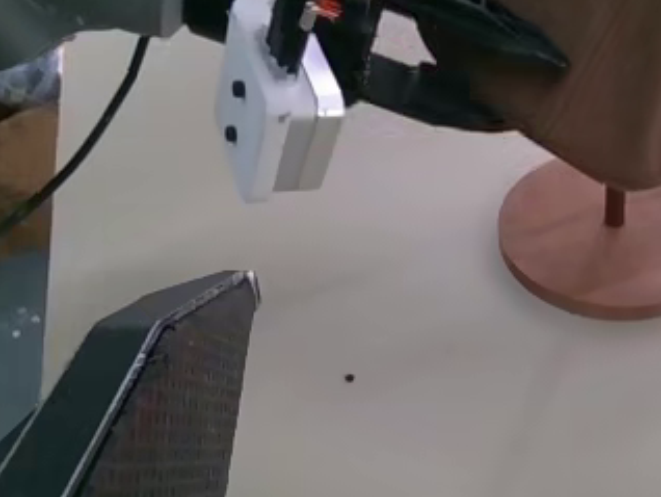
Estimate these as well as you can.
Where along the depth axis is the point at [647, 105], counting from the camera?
From the lens, the point at [647, 105] is about 32.3cm away.

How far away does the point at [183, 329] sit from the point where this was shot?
The point at [183, 329] is at a depth of 8.0cm.

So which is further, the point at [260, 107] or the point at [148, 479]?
Given the point at [260, 107] and the point at [148, 479], the farther one from the lens is the point at [260, 107].

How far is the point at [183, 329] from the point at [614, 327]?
As the crow flies, the point at [183, 329] to the point at [614, 327] is 39.5cm.

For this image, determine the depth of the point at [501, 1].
The point at [501, 1] is at a depth of 32.3cm.

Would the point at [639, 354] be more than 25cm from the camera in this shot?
Yes

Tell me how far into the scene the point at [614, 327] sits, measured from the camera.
The range from the camera to the point at [614, 327] is 43.6cm.

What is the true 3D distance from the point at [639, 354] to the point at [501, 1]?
The point at [639, 354] and the point at [501, 1] are 20.6cm apart.

